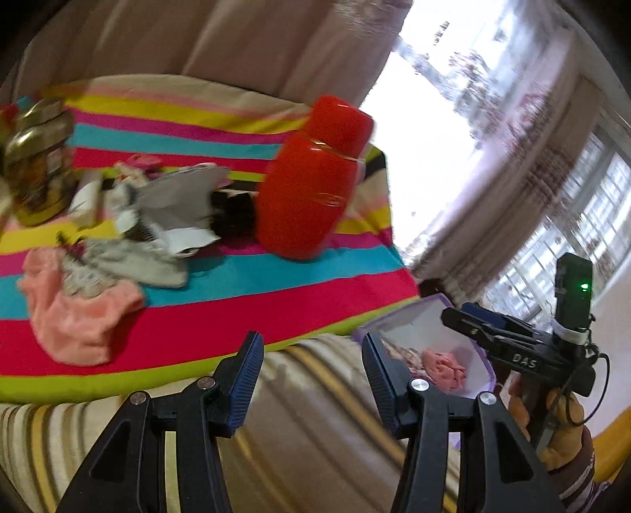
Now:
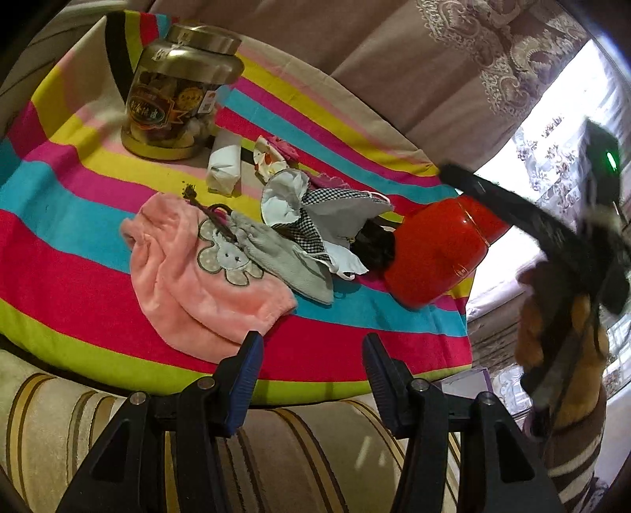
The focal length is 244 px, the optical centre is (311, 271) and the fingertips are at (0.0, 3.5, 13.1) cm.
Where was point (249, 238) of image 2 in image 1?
[99, 255]
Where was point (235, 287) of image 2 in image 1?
[88, 300]
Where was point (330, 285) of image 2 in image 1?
[182, 268]
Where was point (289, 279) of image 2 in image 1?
[138, 277]
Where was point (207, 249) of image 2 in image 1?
[67, 277]
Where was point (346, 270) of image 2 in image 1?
[184, 247]
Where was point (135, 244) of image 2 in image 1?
[28, 294]
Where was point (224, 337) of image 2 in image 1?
[84, 341]
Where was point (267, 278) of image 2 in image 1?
[119, 283]
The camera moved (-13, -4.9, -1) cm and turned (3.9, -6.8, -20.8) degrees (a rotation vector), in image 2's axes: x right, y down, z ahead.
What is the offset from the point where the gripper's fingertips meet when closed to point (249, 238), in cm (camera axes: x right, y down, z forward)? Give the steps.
Match in image 1: (99, 255)
Lens distortion: too large to triangulate
Depth by eye: about 22.8 cm
Right of the camera = (x - centre x) * depth / focal length = (249 - 311) * 22.8 / 244 = -5.8 cm
Down from the camera = (y - centre y) * depth / focal length = (238 - 271) * 22.8 / 244 = -3.1 cm
From the fingertips = (right, down, depth) - fingertips = (-5.8, -3.1, 22.8) - (0.0, 3.5, 13.1) = (-5.8, -6.6, 9.7) cm
Between the fingers? no
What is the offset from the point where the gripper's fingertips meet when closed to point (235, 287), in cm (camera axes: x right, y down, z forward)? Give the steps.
Match in image 1: (88, 300)
Lens distortion: too large to triangulate
Depth by eye: about 19.5 cm
Right of the camera: about -6.3 cm
Down from the camera: about 1.4 cm
From the fingertips = (right, down, depth) - fingertips = (-6.3, 1.4, 19.5) - (0.0, 3.5, 13.1) = (-6.3, -2.1, 6.4) cm
Between the fingers? no
